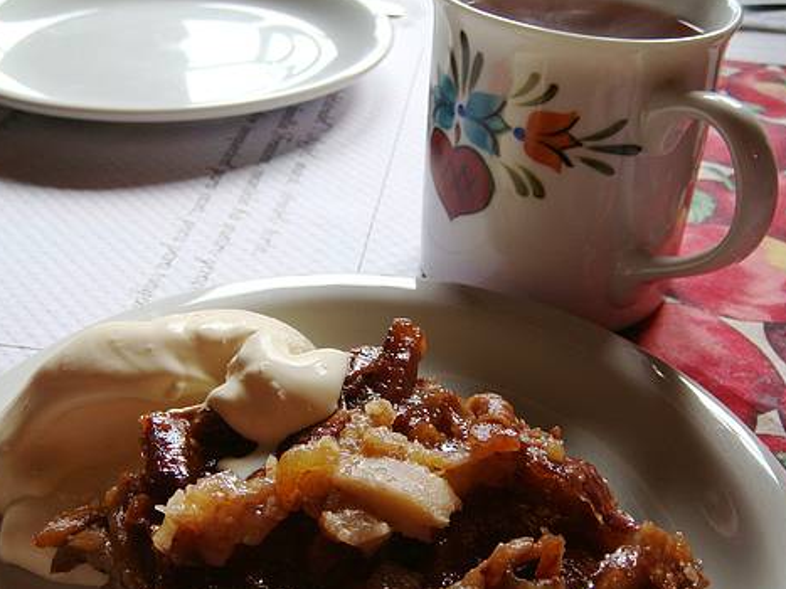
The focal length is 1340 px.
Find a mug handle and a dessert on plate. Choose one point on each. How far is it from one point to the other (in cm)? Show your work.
Mug handle: at (746, 199), depth ≈ 31.5 cm
Dessert on plate: at (339, 522), depth ≈ 25.1 cm
Gap across the image ≈ 11.4 cm
Depth gap = 31.5 − 25.1 = 6.4 cm
Straight-line distance = √(gap across the image² + depth gap²) = √(11.4² + 6.4²) = 13.1 cm
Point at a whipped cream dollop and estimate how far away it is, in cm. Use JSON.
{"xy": [135, 384], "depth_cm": 28.8}
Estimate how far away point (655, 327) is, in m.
0.358
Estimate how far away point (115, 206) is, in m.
0.407
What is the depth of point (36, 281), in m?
0.366
